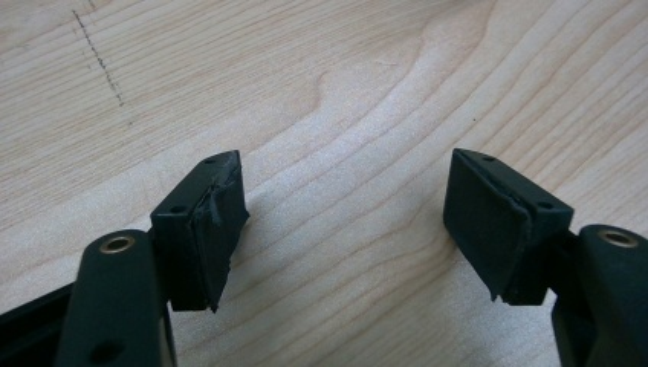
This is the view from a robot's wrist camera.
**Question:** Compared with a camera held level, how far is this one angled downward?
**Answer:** 65 deg

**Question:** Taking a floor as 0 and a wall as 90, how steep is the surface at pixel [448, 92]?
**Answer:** 0 deg

